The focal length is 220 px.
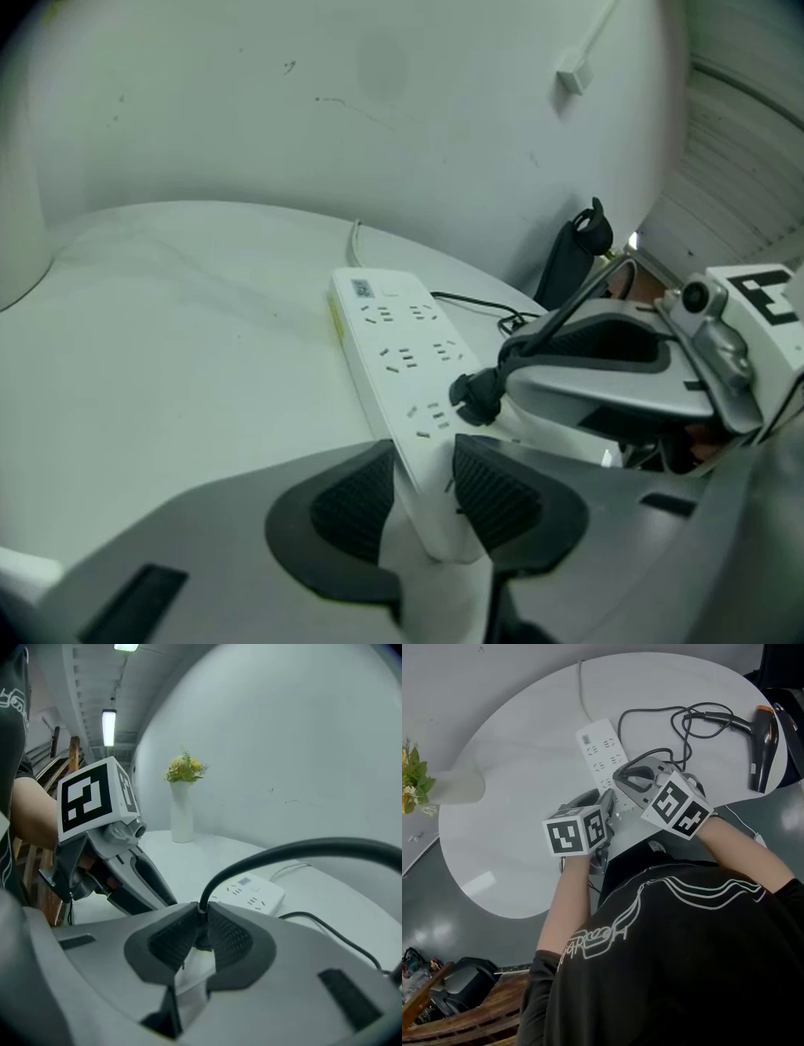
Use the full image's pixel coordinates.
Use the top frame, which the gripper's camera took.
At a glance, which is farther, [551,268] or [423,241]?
[551,268]

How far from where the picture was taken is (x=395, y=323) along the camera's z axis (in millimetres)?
160

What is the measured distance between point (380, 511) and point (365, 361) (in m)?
0.087

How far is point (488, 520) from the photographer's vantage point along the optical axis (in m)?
0.072

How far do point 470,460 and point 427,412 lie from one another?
0.040 m

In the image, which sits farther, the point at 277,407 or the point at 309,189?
the point at 309,189

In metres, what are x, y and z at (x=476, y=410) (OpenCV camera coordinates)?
(0.047, 0.056, 0.129)

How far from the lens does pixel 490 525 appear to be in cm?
7.0

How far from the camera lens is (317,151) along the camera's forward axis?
0.304 metres

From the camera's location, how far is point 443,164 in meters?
0.406

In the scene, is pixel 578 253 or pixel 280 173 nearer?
pixel 280 173

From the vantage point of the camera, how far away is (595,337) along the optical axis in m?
0.100

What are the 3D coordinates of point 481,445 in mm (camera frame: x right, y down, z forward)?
(37, 59, 91)

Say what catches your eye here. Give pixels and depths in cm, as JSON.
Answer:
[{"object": "black plug", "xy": [475, 393], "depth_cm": 13.1}, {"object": "power strip", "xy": [393, 340], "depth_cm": 15.1}]

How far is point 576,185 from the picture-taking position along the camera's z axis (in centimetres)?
60.3

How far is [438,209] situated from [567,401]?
1.658ft

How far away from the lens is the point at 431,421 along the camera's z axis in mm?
124

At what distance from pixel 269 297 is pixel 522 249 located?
0.820m
